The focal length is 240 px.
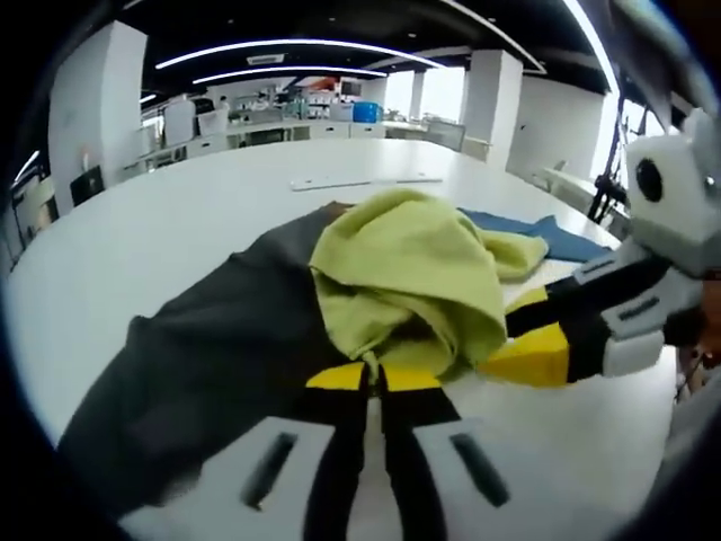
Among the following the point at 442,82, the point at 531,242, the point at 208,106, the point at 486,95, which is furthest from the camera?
the point at 442,82

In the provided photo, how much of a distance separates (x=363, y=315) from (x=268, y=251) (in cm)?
12.0

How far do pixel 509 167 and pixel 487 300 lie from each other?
5530mm

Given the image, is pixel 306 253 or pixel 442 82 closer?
pixel 306 253

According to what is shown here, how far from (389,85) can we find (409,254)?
7.685 m

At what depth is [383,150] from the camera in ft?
2.256

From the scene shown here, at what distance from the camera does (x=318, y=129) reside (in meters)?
1.947

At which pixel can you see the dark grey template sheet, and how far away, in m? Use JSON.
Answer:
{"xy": [215, 361], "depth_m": 0.109}

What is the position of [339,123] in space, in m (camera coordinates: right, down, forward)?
(-0.298, -1.379, 2.010)

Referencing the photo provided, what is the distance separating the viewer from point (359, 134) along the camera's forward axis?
2.141 m

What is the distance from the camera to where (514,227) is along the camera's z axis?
0.997 feet

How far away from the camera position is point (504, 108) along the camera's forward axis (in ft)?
10.151

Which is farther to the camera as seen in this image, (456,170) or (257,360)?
(456,170)

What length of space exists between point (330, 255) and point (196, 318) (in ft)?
0.354

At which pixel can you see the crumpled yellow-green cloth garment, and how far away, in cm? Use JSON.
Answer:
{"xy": [411, 276], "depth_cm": 12.7}

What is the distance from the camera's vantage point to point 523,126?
11.783 ft

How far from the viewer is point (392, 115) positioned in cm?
479.1

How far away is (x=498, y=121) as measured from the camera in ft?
10.555

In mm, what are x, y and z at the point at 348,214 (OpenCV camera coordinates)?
(-15, -35, 163)
